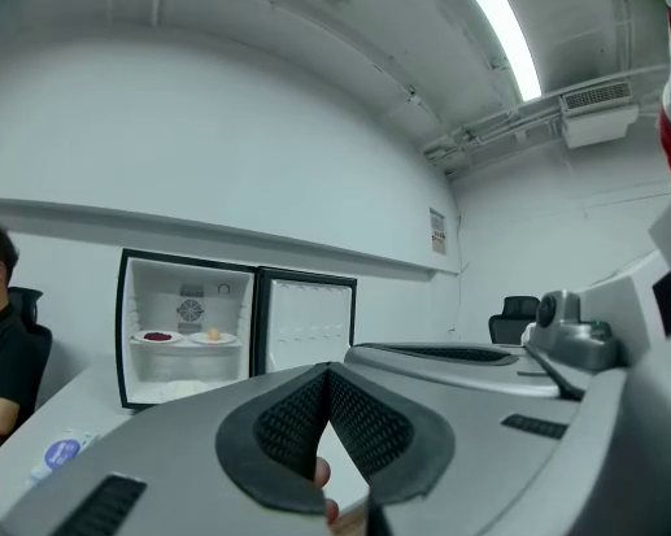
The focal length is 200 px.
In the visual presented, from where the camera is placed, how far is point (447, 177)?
9.135 ft

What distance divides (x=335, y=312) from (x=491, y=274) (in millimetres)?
2598

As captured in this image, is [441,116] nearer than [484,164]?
Yes

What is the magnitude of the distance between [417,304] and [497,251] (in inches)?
57.07

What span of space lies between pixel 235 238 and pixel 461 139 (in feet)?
8.29

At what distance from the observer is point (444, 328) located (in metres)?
2.33

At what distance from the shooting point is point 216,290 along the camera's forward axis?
697 mm

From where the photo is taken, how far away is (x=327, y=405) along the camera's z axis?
0.321ft

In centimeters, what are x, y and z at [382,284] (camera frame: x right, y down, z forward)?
(42.0, 15.1, 173.8)

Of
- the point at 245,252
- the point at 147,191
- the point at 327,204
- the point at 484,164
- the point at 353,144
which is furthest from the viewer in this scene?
the point at 484,164

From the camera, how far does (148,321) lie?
52.6 centimetres

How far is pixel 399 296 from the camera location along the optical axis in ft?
6.12

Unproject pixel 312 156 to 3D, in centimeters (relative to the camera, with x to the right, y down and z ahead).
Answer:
(-16.1, -80.2, 128.6)

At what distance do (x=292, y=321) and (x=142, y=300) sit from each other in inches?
21.24

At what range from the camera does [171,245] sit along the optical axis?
33.55 inches

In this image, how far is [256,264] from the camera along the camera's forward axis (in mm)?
1119

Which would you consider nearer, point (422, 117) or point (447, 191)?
point (422, 117)

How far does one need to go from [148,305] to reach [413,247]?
2050 mm

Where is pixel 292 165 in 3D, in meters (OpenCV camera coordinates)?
(-0.277, -0.680, 1.187)

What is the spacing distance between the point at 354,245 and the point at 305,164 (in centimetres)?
68.3

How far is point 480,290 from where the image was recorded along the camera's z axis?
2360 mm

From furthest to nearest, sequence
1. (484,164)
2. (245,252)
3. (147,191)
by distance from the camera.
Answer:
(484,164)
(245,252)
(147,191)

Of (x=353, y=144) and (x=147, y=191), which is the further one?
(x=353, y=144)
